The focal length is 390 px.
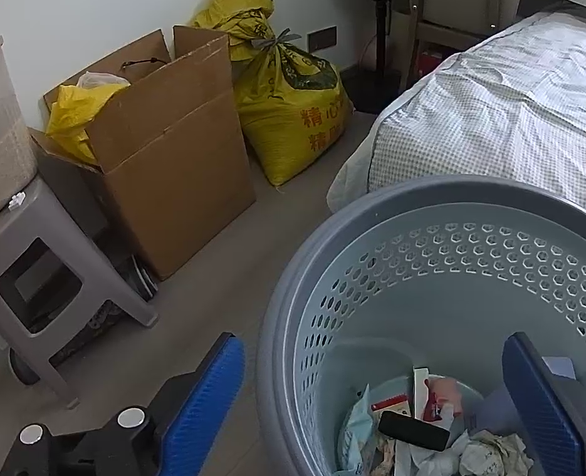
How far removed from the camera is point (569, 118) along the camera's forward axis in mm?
489

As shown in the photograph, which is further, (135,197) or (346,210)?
(135,197)

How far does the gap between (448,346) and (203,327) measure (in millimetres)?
723

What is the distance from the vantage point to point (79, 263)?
0.745m

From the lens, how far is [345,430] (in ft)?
1.057

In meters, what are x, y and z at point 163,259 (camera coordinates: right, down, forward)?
(-0.360, 0.056, 1.020)

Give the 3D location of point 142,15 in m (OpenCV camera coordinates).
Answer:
(-0.456, -0.614, 0.899)

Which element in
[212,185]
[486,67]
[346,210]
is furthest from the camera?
[212,185]

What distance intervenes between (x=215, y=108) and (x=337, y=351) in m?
0.780

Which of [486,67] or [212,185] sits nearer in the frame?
[486,67]

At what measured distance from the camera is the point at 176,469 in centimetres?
7.2

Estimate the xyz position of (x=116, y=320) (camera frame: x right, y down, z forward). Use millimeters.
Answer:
(-492, 217, 961)

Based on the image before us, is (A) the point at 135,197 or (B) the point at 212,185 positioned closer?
(A) the point at 135,197

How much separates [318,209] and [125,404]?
0.791 m

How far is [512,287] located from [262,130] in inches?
41.62

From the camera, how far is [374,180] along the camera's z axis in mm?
527

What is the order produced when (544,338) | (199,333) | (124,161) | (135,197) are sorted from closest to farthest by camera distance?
(544,338)
(124,161)
(135,197)
(199,333)

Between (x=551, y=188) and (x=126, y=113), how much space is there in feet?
2.467

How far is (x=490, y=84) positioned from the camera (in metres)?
0.558

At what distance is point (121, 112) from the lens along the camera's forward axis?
69.3 centimetres

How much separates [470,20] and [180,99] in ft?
3.024

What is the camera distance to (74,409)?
2.742 feet

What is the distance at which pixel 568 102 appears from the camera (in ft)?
1.721
